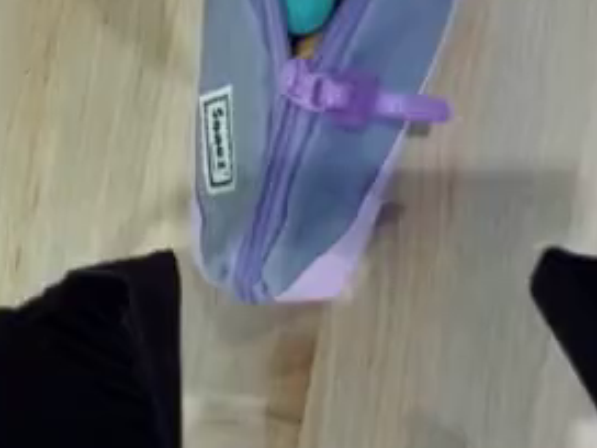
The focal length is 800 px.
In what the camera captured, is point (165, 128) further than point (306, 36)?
Yes

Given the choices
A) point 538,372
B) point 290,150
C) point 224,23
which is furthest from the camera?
point 538,372

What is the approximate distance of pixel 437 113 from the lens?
30.1cm

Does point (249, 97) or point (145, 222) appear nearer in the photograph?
point (249, 97)

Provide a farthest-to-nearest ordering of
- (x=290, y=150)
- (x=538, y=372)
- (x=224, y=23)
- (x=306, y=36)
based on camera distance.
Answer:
(x=538, y=372) > (x=306, y=36) > (x=224, y=23) > (x=290, y=150)

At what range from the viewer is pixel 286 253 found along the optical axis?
29.7cm

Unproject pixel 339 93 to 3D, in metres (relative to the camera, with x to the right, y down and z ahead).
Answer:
(0.012, -0.042, 0.258)

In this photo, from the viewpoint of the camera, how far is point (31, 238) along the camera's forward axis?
14.54 inches

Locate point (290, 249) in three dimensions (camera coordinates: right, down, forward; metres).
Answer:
(-0.003, 0.009, 0.297)

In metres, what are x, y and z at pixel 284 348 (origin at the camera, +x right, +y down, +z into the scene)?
(-0.007, 0.055, 0.357)

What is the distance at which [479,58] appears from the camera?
0.356 metres

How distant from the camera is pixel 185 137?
365mm

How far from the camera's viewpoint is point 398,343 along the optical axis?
0.353 meters

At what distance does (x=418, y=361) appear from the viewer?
1.155 ft

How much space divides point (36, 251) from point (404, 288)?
6.73 inches

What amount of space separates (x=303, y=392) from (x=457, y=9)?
7.02 inches

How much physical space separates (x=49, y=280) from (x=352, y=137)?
0.170 metres

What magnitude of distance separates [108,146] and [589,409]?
235 millimetres

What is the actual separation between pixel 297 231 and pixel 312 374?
0.293 feet

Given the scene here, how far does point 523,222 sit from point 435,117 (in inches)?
3.03

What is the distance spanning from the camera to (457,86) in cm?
35.7

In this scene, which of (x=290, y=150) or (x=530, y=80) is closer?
(x=290, y=150)

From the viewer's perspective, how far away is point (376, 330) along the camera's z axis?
0.354m
